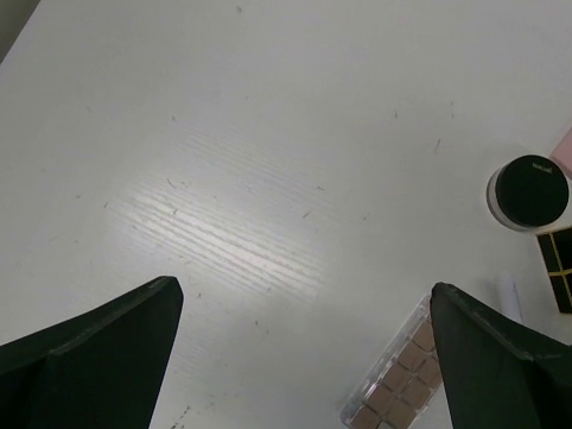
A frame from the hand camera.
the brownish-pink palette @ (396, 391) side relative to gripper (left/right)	right
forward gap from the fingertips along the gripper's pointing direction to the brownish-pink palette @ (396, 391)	6 cm
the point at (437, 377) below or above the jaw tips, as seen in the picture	below
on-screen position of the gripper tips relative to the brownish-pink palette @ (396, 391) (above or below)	above
